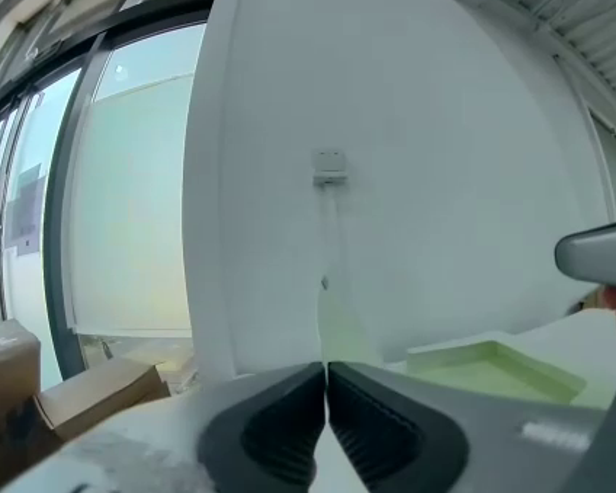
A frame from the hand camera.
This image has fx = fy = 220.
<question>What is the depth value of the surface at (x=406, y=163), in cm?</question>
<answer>56.1 centimeters</answer>
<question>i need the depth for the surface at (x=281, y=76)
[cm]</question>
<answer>55.4 centimeters</answer>
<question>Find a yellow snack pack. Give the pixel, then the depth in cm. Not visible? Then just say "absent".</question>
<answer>absent</answer>
